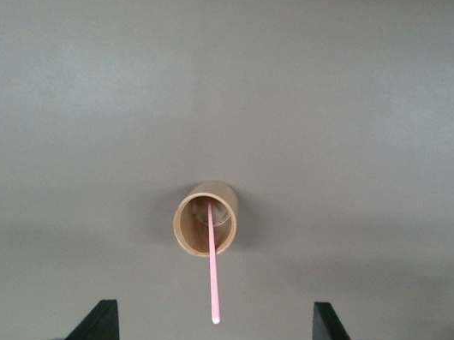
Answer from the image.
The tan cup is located 319 mm from the end effector's fingertips.
